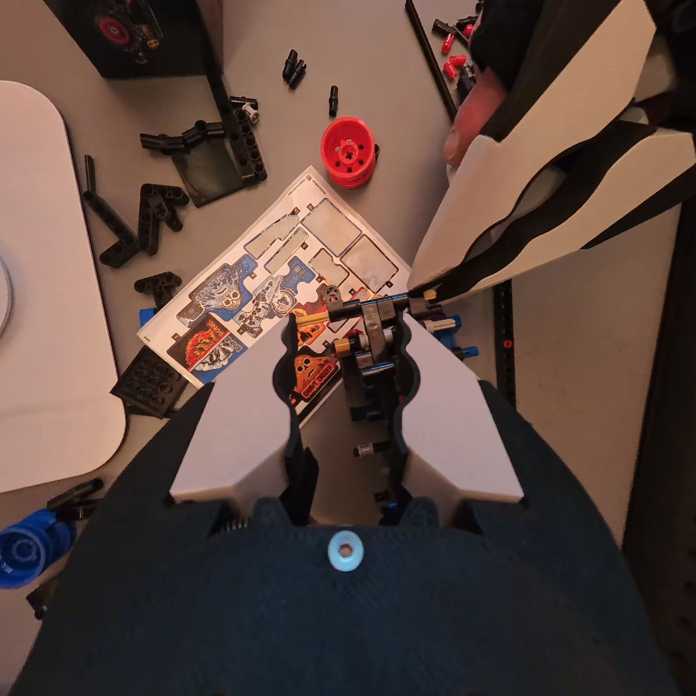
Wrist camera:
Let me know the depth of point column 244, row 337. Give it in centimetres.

17.7 centimetres

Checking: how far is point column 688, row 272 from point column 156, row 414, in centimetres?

35.4 centimetres

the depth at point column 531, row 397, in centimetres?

19.7 centimetres

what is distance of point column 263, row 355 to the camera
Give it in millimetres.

103 millimetres

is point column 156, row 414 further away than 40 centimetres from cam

no

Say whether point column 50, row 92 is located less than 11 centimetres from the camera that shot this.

no

